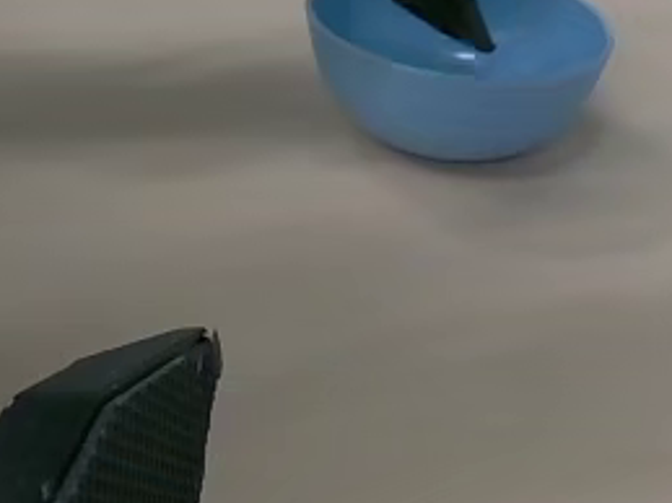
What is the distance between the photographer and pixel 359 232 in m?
0.38

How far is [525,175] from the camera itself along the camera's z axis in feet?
1.38

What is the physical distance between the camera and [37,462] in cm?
7.3

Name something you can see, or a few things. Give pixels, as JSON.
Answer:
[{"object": "blue bowl", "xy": [455, 66]}]

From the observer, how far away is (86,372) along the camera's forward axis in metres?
0.09

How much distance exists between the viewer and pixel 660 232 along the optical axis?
395 millimetres

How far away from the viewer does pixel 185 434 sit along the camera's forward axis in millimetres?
95

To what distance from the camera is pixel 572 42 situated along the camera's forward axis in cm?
45.1

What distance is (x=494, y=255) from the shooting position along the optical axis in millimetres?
373
